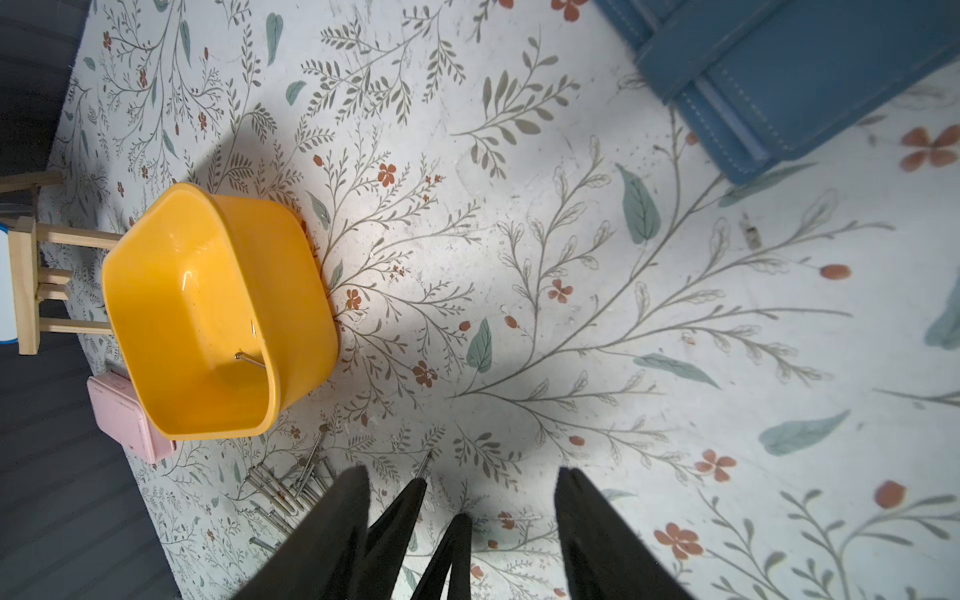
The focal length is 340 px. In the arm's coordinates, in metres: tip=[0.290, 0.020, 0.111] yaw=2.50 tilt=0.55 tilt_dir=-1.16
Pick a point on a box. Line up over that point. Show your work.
Box: pixel (208, 311)
Spot straight below the gripper: (559, 356)
Error right in the image ≈ -0.365 m
Error up in the image ≈ -0.021 m (measured parallel to the ground, though from here the point appears above the landing spot)
Image right, in the arm's axes = (cos(yaw), sin(yaw)) = (cos(2.50), sin(2.50)) = (-0.801, 0.598)
Image up, in the arm's axes = (-sin(yaw), cos(yaw)) = (-0.598, -0.801)
Move = error right * image right + error up * image up = -0.365 * (-0.801, 0.598) + (-0.021) * (-0.598, -0.801) = (0.305, -0.201) m
New position = tip + move = (0.290, 0.020) + (0.305, -0.201) = (0.595, -0.181) m
Distance to move = sqrt(0.305^2 + (-0.201)^2) = 0.365 m
Lined up before moving (within 0.02 m)? 0.365 >= 0.02, so no
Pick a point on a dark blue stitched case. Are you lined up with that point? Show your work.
Dark blue stitched case: pixel (806, 78)
Spot straight below the gripper: (559, 356)
Error right in the image ≈ 0.079 m
Error up in the image ≈ 0.111 m
Image right, in the arm's axes = (cos(yaw), sin(yaw)) = (cos(2.50), sin(2.50)) = (-0.801, 0.598)
Image up, in the arm's axes = (-sin(yaw), cos(yaw)) = (-0.598, -0.801)
Move = error right * image right + error up * image up = 0.079 * (-0.801, 0.598) + 0.111 * (-0.598, -0.801) = (-0.130, -0.042) m
New position = tip + move = (0.290, 0.020) + (-0.130, -0.042) = (0.160, -0.022) m
Distance to move = sqrt((-0.130)^2 + (-0.042)^2) = 0.137 m
Lined up (within 0.02 m)? 0.137 >= 0.02, so no
